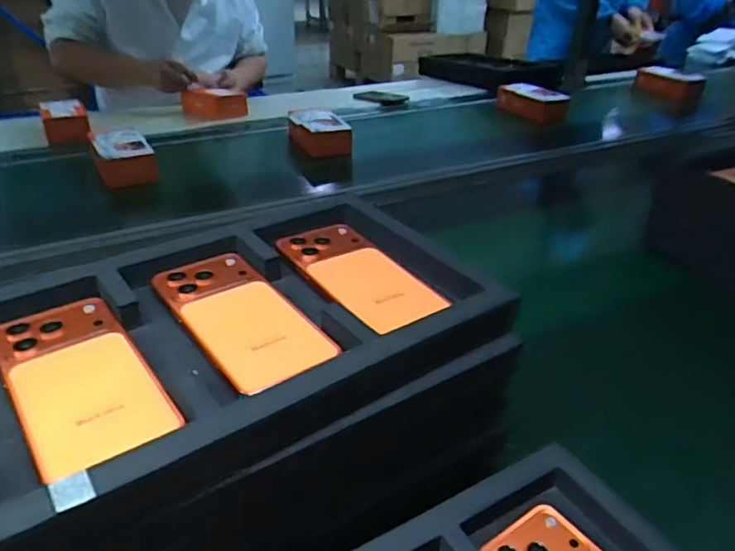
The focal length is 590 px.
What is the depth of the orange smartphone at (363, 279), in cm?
48.3
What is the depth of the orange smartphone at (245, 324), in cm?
43.1
